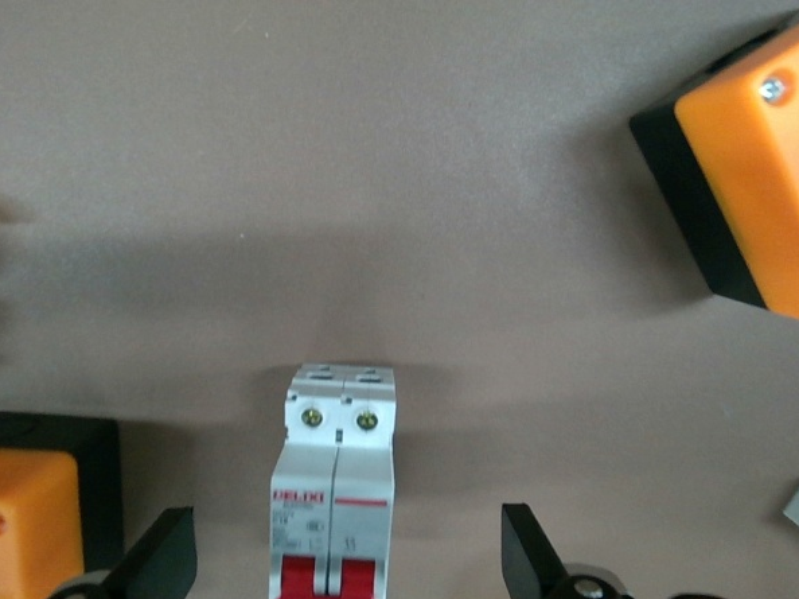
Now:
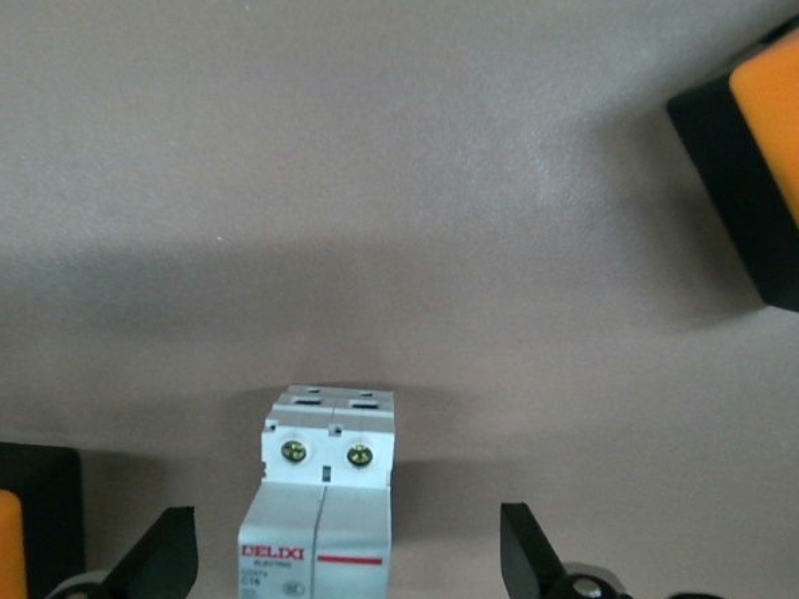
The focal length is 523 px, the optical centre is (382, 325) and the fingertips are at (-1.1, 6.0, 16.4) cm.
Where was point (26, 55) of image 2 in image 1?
[72, 75]
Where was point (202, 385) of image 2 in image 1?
[227, 364]
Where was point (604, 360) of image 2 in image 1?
[575, 340]
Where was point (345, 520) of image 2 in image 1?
[356, 472]
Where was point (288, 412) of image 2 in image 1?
[305, 385]
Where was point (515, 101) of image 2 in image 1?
[499, 118]
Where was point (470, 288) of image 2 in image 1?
[459, 279]
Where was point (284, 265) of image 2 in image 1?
[298, 259]
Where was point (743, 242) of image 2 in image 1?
[693, 241]
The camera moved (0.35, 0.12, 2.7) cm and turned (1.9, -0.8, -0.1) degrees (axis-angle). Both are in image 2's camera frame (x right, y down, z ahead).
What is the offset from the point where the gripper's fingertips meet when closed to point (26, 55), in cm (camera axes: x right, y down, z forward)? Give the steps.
Same point in image 1: (72, 75)
Lens distortion: small
Corrected for the turn = (72, 75) rotated by (-1.9, 0.8, 0.1) degrees = (87, 97)
Disparity in x = 87 − 26 = 61 px
Pixels from centre = 87 − 382 = -295 px
Depth = (focal length × move right − pixels from centre × move ahead) / disparity = (523 × 0.35 − (-295) × 2.7) / 61 = (183.05 − (-796.5)) / 61 = 979.55 / 61 = 16.1 cm
Right of the camera ≈ -11.1 cm
Down from the camera ≈ -8.5 cm
From the fingertips = (right, down, depth) − fingertips = (-11.1, -8.5, 16.1) − (-1.1, 6.0, 16.4) = (-10.0, -14.5, -0.3) cm
Between the fingers? no
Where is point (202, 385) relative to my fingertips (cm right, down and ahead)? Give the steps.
Same point in image 1: (227, 364)
Lens distortion: small
Corrected for the turn = (227, 364) rotated by (-1.9, 0.8, 0.1) degrees = (234, 381)
Disparity in x = 234 − 202 = 32 px
Pixels from centre = 234 − 382 = -148 px
Depth = (focal length × move right − pixels from centre × move ahead) / disparity = (523 × 0.35 − (-148) × 2.7) / 32 = (183.05 − (-399.6)) / 32 = 582.65 / 32 = 18.2 cm
Right of the camera = (x − centre x) × depth / focal length = (202 − 382) × 18.2 / 523 = -6.3 cm
Down from the camera = (y − centre y) × depth / focal length = (385 − 325) × 18.2 / 523 = 2.1 cm
From the fingertips = (right, down, depth) − fingertips = (-6.3, 2.1, 18.2) − (-1.1, 6.0, 16.4) = (-5.2, -3.9, 1.8) cm
Between the fingers? no
